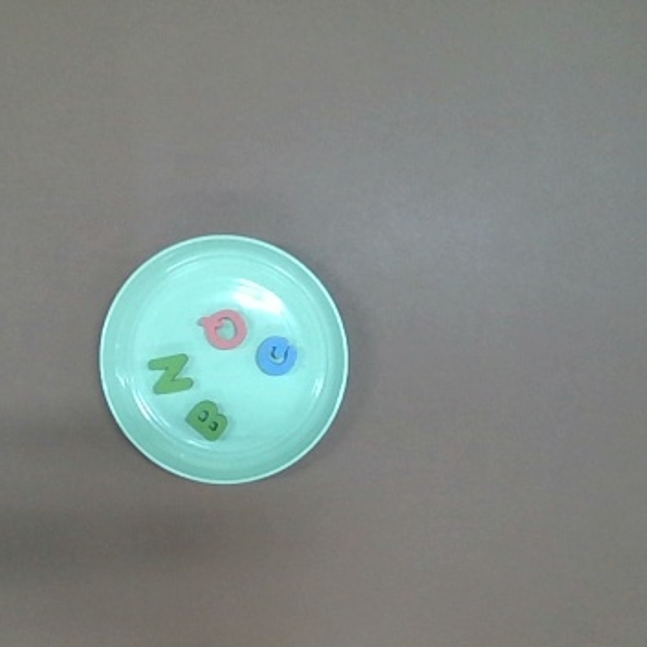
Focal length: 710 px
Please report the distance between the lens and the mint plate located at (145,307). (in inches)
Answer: 22.7in
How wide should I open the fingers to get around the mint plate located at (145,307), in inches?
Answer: 7.9in
